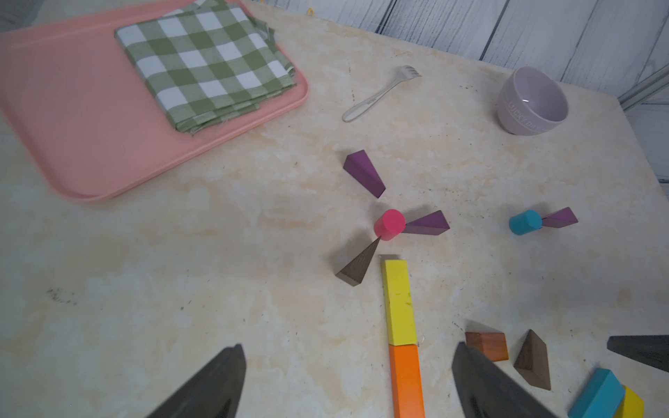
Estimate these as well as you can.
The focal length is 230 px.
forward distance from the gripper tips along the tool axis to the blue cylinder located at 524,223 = 0.24 m
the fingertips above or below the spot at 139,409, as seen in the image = above
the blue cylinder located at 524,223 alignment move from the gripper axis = right: 0.26 m; down: 0.07 m
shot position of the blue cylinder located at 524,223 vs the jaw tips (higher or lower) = higher
